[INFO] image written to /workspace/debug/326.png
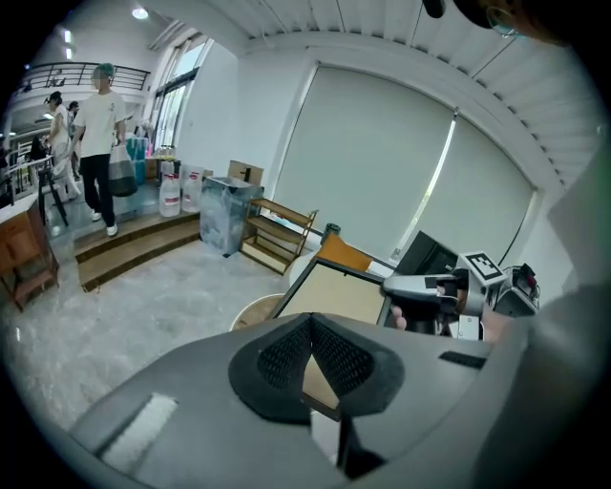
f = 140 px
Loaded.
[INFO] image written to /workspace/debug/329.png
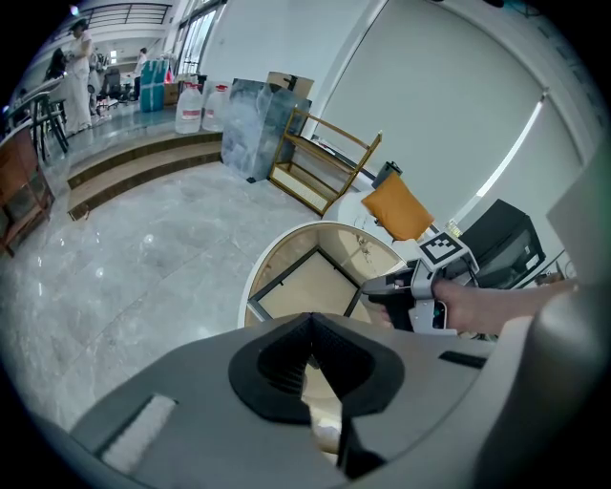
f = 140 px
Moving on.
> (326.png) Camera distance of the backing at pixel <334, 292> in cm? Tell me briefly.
Estimated at 21 centimeters.
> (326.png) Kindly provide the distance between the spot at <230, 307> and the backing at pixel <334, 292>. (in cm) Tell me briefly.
approx 115 centimeters
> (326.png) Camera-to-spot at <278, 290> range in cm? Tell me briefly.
137 centimeters or so.
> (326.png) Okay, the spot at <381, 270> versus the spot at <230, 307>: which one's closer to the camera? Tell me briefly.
Pretty sure it's the spot at <230, 307>.
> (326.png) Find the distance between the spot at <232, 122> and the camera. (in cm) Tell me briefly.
The camera is 146 centimeters from the spot at <232, 122>.
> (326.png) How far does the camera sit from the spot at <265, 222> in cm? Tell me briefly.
I'd say 161 centimeters.
